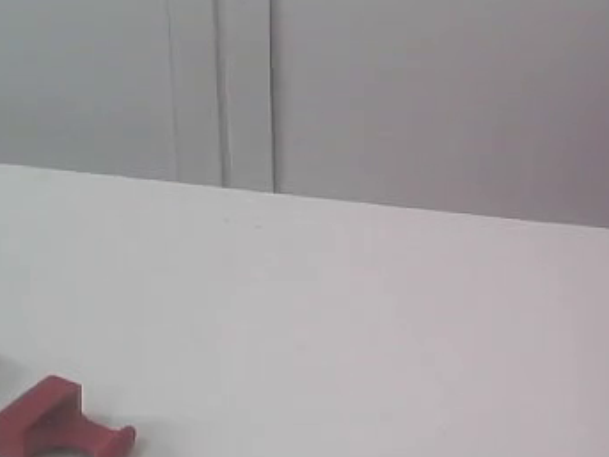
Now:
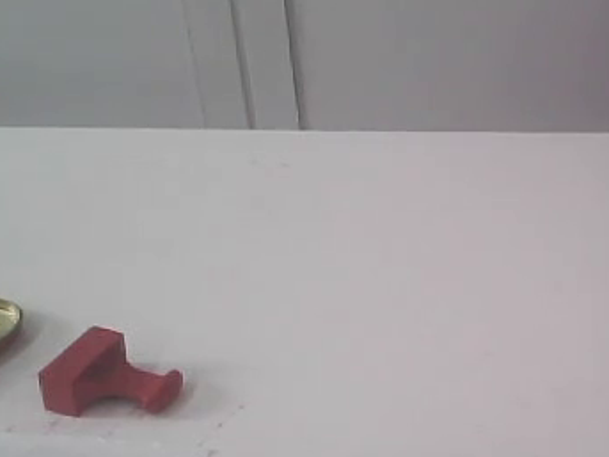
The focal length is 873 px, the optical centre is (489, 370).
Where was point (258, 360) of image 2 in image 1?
[214, 421]
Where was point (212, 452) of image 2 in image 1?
out of view
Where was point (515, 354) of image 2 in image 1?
[471, 436]
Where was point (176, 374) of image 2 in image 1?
[130, 430]
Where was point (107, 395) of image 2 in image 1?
[57, 446]
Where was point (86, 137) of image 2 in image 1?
[59, 181]
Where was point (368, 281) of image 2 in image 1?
[331, 351]
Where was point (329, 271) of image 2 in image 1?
[293, 337]
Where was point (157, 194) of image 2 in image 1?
[126, 245]
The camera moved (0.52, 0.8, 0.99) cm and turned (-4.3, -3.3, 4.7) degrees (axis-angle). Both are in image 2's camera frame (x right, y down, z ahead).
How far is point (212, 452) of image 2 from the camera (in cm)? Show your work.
In image 1: out of view, so can't triangulate
Depth by eye: about 39.4 cm
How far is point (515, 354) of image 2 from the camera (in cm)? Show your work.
In image 1: (471, 436)
Lens distortion: small
Without the rotation = (471, 436) rotated by (4.3, 3.3, -4.7) degrees = (524, 370)
Parallax in y = 370 - 354 = 16 px
Pixels from centre = 370 - 370 = 0 px
Depth = (focal length * move down - pixels from centre * move ahead) / parallax = (873 * 0.8 - 0 * 0.99) / 16 = (698.4 - 0) / 16 = 698.4 / 16 = 43.6 cm
